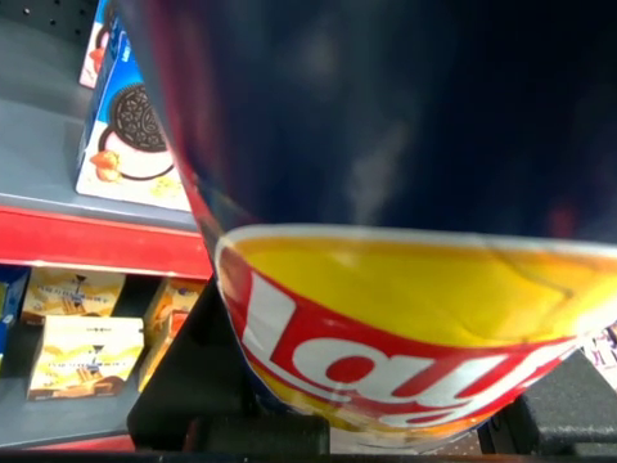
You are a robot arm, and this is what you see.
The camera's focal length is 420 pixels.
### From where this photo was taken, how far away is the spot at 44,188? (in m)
0.321 m

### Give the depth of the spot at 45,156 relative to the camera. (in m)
0.344 m

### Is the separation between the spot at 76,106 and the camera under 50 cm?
yes

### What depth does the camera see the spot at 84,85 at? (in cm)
43.8 cm

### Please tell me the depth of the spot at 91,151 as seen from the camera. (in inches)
12.1 in

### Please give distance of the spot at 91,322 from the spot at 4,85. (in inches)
12.1 in

